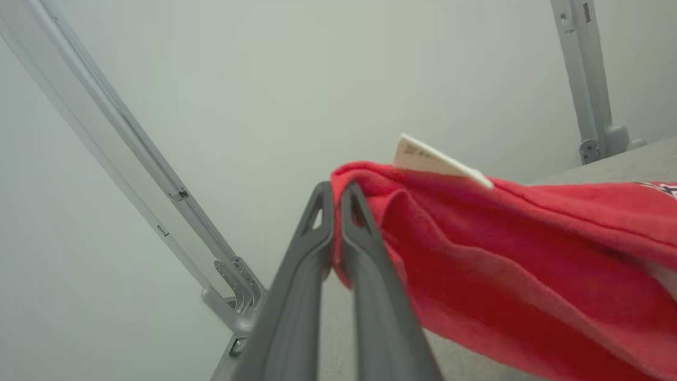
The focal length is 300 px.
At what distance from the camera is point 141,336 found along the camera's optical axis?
2.113ft

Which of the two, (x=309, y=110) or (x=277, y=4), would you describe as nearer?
(x=277, y=4)

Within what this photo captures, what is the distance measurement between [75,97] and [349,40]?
635mm

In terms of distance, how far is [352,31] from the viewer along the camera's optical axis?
58.3cm

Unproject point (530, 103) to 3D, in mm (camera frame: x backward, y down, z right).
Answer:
(-604, -177, 392)

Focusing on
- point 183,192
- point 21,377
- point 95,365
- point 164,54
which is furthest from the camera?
point 183,192

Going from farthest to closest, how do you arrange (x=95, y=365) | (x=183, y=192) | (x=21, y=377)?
1. (x=183, y=192)
2. (x=95, y=365)
3. (x=21, y=377)

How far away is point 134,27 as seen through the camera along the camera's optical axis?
2.073 feet

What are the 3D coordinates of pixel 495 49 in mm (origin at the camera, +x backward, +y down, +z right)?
(-562, -272, 303)

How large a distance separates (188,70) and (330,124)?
14.11 inches

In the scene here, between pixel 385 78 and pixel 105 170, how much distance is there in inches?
26.66

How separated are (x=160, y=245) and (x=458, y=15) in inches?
33.60

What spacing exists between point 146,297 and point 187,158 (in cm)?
36.1

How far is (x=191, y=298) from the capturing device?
0.790m

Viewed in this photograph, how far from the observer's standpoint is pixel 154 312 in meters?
0.688

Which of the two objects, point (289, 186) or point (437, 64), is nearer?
point (437, 64)

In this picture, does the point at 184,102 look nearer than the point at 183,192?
Yes

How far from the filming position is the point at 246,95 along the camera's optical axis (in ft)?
2.256

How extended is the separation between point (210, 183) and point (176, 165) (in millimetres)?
107

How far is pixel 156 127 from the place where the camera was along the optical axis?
30.21 inches

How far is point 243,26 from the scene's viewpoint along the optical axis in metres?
0.604

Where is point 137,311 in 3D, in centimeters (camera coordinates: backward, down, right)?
(-65.2, 26.9, -44.6)

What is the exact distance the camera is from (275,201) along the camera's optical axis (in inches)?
33.06
